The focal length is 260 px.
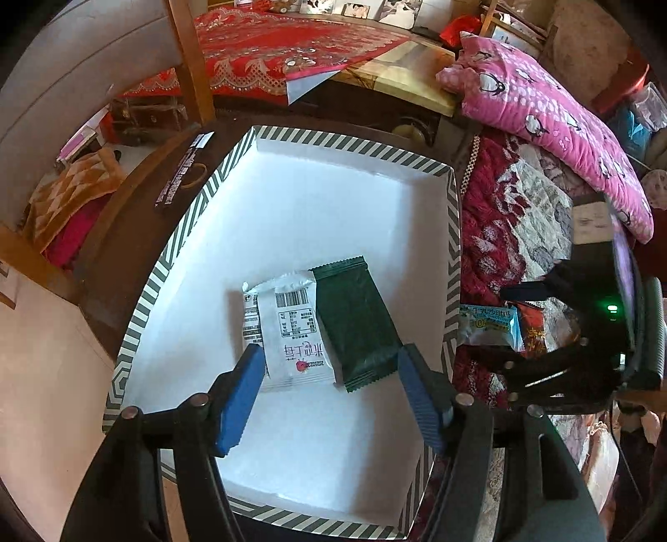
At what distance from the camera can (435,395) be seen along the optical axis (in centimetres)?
7.6

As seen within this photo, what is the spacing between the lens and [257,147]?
25.7 centimetres

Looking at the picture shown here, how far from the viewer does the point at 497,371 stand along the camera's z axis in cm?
15.9

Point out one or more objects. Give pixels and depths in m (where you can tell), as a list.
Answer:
- pink pillow (555, 125)
- white packet (292, 329): 0.169 m
- striped box (452, 234): 0.202 m
- dark green packet (354, 321): 0.185 m

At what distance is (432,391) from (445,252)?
0.158 m

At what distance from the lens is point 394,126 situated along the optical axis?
478 millimetres

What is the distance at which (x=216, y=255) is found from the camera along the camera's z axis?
0.205 m

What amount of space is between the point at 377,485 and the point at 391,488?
0.011 metres

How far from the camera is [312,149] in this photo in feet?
0.835

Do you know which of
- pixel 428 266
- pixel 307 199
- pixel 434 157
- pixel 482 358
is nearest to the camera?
pixel 482 358

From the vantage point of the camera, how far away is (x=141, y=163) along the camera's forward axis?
0.259 m

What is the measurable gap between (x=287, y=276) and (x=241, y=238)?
0.065 metres

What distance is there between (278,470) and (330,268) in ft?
0.524

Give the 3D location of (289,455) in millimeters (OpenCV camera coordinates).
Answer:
(-30, 122, 147)

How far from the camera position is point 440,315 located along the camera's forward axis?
188mm

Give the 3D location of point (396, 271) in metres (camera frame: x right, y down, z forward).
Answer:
(0.054, -0.008, 0.213)

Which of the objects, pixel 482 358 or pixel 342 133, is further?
pixel 342 133

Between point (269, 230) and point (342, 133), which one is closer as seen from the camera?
point (269, 230)
